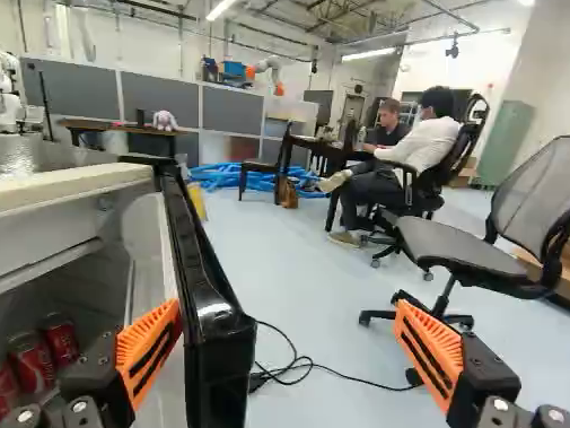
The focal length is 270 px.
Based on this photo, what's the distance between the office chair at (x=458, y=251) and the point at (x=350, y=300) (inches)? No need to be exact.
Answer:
28
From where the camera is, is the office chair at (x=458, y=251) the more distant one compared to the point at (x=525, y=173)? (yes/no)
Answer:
No.
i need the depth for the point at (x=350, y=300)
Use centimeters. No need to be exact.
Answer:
156
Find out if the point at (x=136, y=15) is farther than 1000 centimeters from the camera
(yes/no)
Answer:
No.
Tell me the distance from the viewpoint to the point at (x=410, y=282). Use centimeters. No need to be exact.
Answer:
187
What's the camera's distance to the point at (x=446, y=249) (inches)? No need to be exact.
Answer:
41
